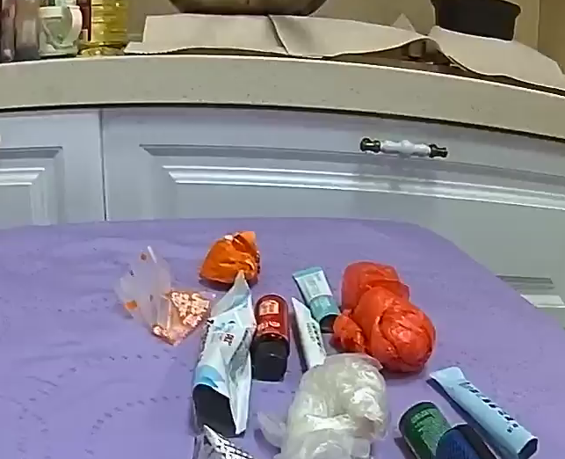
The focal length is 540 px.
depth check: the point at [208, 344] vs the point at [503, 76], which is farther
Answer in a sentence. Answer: Of the two, the point at [208, 344] and the point at [503, 76], the farther is the point at [503, 76].
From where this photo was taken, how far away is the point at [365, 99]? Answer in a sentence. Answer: From the viewpoint of this photo, the point at [365, 99] is 66.2 cm away.
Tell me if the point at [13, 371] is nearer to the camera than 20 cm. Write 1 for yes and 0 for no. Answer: 0
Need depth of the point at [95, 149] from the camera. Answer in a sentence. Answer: The point at [95, 149] appears at a camera distance of 66.4 cm.
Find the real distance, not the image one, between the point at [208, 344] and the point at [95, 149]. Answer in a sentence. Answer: Measured point to point, the point at [208, 344] and the point at [95, 149] are 45.6 cm apart.
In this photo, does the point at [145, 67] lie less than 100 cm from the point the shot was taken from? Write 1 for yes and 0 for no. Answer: 1
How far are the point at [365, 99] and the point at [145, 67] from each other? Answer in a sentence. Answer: The straight-line distance between the point at [365, 99] and the point at [145, 67] is 27.4 cm.
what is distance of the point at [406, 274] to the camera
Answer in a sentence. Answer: The point at [406, 274] appears at a camera distance of 46.6 cm.
